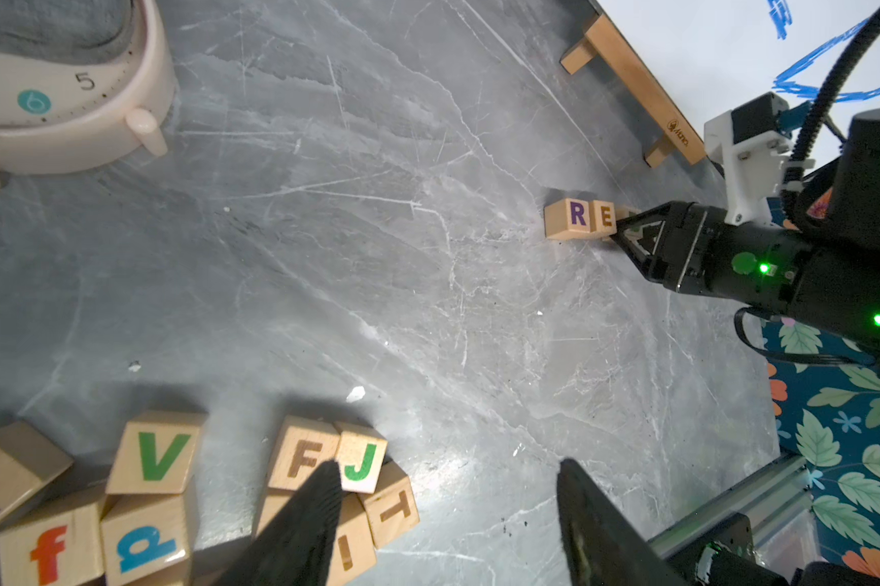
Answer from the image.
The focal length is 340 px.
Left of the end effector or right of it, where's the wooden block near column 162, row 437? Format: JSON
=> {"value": "left"}
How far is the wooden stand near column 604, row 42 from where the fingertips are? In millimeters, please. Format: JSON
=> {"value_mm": 394}
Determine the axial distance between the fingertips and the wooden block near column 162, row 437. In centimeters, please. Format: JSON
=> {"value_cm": 5.0}
